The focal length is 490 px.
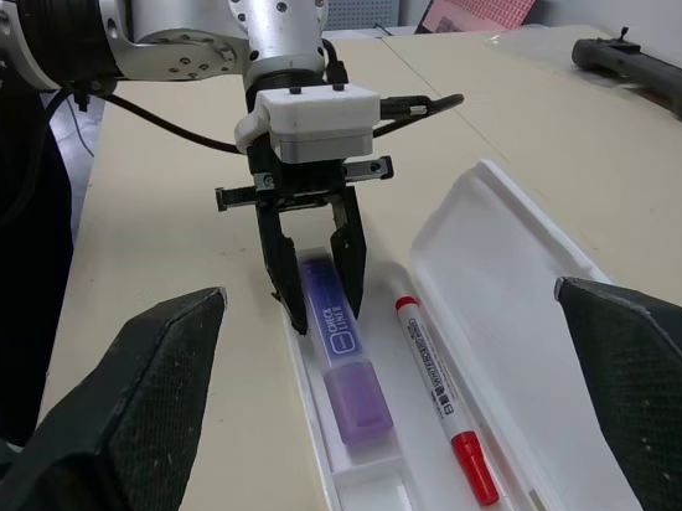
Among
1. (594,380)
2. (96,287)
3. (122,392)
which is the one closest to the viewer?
(122,392)

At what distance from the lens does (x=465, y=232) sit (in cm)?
29.4

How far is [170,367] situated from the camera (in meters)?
0.074

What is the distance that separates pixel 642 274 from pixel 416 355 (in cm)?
20.1

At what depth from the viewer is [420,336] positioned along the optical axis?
284mm

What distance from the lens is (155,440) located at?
6.8 centimetres

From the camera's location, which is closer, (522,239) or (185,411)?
(185,411)

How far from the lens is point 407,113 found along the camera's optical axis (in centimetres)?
28.4

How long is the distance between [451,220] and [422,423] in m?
0.124

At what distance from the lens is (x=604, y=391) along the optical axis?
85 mm

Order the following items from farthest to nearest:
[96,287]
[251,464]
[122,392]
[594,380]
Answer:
[96,287], [251,464], [594,380], [122,392]

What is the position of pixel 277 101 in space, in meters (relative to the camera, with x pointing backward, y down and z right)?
(-0.211, -0.067, -0.028)

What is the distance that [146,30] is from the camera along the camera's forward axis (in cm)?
25.0

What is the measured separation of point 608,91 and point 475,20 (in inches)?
17.43

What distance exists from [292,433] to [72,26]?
0.792 ft

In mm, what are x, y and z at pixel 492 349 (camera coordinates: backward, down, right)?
(-267, 51, 83)

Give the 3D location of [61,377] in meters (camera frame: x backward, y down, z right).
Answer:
(-0.278, 0.069, -0.159)

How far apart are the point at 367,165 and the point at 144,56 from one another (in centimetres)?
13.7

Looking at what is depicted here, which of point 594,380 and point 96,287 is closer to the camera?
point 594,380

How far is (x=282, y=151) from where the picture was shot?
0.222 metres

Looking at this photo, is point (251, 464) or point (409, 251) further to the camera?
point (409, 251)

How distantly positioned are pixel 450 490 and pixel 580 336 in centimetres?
16.9

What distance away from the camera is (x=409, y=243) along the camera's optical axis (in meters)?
0.369
